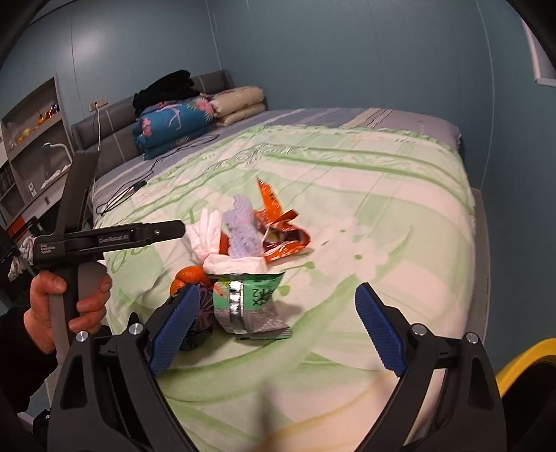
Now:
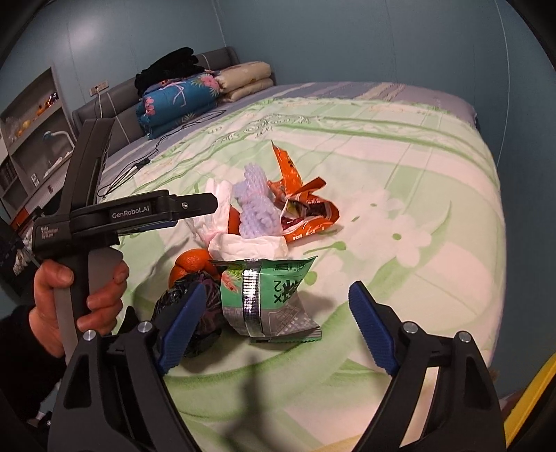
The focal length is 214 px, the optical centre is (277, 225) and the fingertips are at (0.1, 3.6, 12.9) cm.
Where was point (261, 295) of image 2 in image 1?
[243, 300]
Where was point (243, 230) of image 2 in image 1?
[231, 252]
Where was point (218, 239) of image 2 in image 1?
[211, 258]
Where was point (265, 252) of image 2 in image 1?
[248, 270]
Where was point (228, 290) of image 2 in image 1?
[218, 296]
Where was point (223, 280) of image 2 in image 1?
[215, 288]
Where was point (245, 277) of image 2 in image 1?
[231, 287]
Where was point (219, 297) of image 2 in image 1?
[212, 301]
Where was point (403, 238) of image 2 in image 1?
[363, 258]
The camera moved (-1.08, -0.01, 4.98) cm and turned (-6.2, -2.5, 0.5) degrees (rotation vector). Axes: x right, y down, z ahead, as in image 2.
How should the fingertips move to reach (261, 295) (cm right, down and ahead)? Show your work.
In image 1: (243, 300)
Lens distortion: too large to triangulate
Estimated depth ≈ 13.3 cm
Right of the camera ≈ -1.1 cm
Down from the camera ≈ 4.5 cm
Offset = (right, down, depth) − fingertips = (-1.1, 4.5, 13.3) − (0.1, 3.6, 12.9) = (-1.2, 0.9, 0.4) cm
Would closing now pinch that exact spot? yes
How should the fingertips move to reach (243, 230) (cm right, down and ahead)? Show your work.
In image 1: (231, 252)
Lens distortion: small
With the camera's turn undone = (231, 252) rotated by (6.2, 2.5, -0.5) degrees = (241, 229)
Shift in x = 241 − 243 = -2 px, too small to triangulate
Estimated depth ≈ 20.2 cm
Right of the camera = (x − centre x) × depth ÷ focal length = (243 − 277) × 20.2 ÷ 214 = -3.2 cm
Down from the camera = (y − centre y) × depth ÷ focal length = (230 − 225) × 20.2 ÷ 214 = 0.5 cm
Offset = (right, down, depth) − fingertips = (-3.2, 0.5, 20.2) − (0.1, 3.6, 12.9) = (-3.3, -3.1, 7.3) cm
Would closing now pinch that exact spot? no
